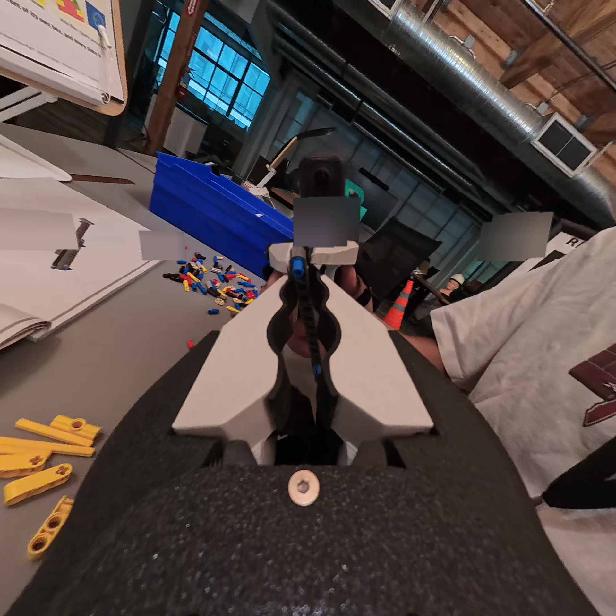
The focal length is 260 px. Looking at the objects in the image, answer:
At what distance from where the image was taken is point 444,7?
299.5 cm

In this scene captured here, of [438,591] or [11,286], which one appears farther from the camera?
[11,286]

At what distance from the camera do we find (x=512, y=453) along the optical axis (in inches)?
10.18

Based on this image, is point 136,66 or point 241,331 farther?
point 136,66

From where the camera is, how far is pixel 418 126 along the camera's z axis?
4.701 m

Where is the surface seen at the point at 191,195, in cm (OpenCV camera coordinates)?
(-20.7, -19.9, 46.0)

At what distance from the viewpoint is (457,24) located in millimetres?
3076

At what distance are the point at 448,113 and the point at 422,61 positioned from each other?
1.779m

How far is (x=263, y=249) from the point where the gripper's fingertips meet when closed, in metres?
0.360

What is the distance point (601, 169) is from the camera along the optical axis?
335.9cm

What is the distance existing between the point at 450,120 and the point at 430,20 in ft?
6.614

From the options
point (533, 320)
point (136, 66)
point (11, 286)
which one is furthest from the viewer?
point (136, 66)

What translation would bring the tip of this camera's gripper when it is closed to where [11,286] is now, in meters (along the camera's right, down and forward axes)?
(-0.238, -0.003, 0.054)

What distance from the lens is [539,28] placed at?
2.697 meters

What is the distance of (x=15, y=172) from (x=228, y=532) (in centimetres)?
52.1

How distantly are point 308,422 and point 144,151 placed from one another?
4.688 metres

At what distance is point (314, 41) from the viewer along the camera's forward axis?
444.3 cm

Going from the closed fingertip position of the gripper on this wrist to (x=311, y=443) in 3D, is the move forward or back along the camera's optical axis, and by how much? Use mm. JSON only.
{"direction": "forward", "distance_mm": 77}

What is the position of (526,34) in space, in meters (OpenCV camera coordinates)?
(2.409, -3.013, 2.847)

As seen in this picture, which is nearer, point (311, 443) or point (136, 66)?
point (311, 443)

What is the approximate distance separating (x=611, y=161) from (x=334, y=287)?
5.382 m

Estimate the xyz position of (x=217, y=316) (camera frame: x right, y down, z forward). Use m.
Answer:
(-0.118, 0.011, 0.335)

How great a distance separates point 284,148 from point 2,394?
1.586 meters

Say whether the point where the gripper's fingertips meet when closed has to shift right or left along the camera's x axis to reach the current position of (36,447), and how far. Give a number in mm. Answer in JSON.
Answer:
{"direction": "left", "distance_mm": 148}

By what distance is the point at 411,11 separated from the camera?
2593 mm

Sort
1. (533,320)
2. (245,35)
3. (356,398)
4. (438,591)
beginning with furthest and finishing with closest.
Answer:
(245,35) → (533,320) → (356,398) → (438,591)

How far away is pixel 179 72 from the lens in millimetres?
3431
